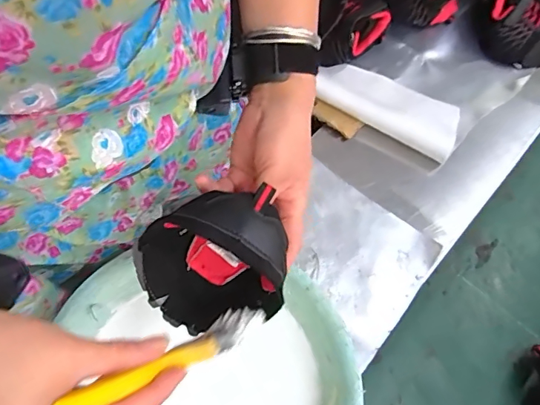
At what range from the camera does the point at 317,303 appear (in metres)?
0.461

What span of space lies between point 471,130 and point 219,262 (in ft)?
1.608

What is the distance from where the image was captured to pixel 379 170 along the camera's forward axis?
0.671m

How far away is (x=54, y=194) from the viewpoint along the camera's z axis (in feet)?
0.910

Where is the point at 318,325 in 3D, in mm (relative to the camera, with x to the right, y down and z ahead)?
(50, 129, 474)

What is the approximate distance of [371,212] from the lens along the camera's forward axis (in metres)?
0.634

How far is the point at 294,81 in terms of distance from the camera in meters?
0.374

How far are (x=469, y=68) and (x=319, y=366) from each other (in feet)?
1.670

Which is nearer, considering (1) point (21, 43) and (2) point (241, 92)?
(1) point (21, 43)

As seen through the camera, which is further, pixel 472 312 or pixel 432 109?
pixel 432 109

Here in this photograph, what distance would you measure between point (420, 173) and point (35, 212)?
0.540 m

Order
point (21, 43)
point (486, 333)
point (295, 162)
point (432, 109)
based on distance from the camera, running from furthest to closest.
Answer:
point (432, 109) > point (486, 333) > point (295, 162) > point (21, 43)

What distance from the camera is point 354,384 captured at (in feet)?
1.421

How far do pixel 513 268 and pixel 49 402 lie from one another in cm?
61.1

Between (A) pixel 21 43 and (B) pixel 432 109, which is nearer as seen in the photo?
(A) pixel 21 43

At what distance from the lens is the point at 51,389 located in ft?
0.700

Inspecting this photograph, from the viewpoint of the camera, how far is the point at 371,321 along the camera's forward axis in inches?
22.79

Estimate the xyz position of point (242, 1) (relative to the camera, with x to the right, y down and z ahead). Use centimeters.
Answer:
(-2.3, -15.3, 37.2)

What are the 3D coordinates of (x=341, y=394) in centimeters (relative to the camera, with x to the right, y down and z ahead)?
(7.0, 18.9, 44.2)

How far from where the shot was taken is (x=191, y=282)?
398 mm

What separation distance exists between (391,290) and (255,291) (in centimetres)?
25.8

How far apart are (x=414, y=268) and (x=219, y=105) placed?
35.3 cm

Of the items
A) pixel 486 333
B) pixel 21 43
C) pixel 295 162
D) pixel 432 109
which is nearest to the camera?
pixel 21 43
